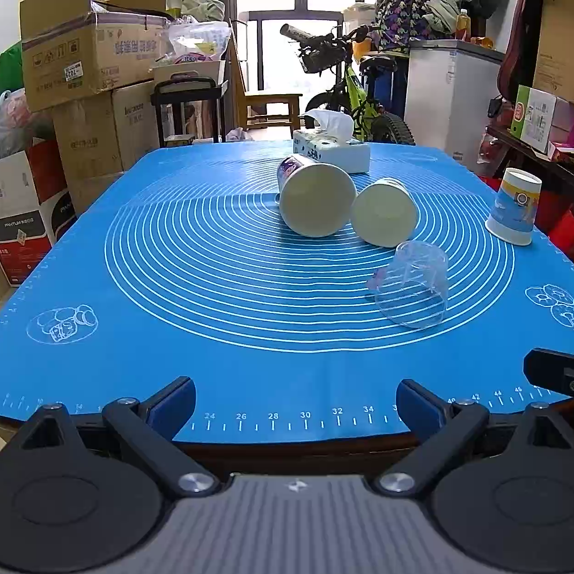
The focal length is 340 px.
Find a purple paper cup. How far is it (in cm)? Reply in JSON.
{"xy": [316, 198], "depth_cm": 33.7}
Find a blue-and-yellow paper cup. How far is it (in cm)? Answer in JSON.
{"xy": [514, 212], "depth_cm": 35.1}
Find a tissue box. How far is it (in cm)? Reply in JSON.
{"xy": [330, 147], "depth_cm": 48.9}
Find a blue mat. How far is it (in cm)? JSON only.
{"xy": [206, 299], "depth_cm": 28.3}
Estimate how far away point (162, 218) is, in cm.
40.8
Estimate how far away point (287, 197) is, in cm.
33.2
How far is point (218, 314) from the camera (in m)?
0.27
